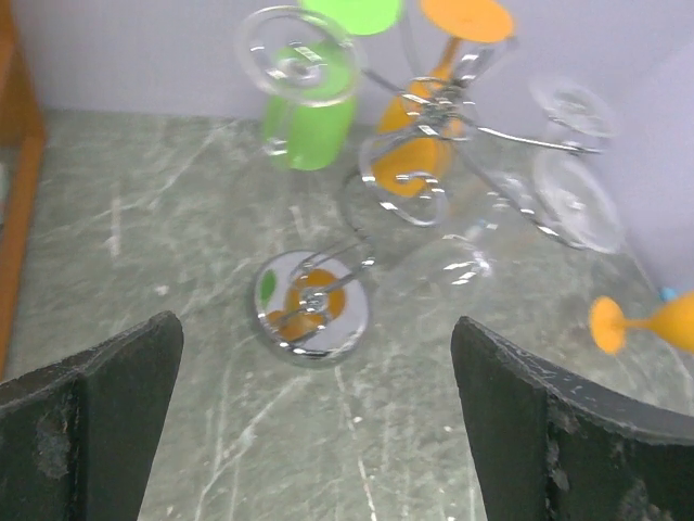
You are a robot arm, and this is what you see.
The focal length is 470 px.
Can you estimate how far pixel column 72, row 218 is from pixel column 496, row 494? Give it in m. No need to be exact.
About 0.55 m apart.

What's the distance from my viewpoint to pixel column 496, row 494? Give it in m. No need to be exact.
The camera is 0.11 m from pixel column 496, row 494.

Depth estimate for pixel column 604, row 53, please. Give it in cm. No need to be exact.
I'd estimate 76 cm.

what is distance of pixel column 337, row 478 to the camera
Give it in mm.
The camera is 475 mm from pixel column 337, row 478.

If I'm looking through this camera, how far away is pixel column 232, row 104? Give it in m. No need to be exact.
That's 0.66 m.

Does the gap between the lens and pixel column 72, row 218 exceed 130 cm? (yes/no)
no

